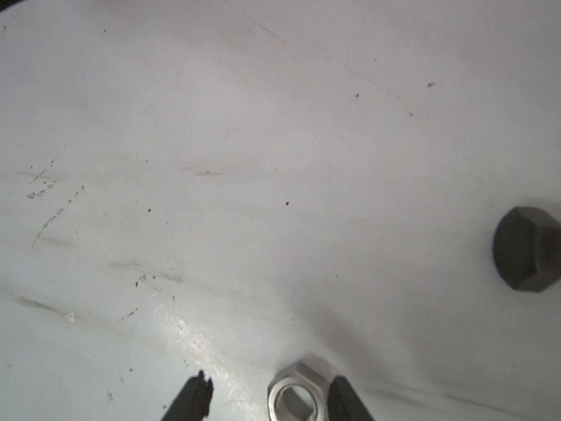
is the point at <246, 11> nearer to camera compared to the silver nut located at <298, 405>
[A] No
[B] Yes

A

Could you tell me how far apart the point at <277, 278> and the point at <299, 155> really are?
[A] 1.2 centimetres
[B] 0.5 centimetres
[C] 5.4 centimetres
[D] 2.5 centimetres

C

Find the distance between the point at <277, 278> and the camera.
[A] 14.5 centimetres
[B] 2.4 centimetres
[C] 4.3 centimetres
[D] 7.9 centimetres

A

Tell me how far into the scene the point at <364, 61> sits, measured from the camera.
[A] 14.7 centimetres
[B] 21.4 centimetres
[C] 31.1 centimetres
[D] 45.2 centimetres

A

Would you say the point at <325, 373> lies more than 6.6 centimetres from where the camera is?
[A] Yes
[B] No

A

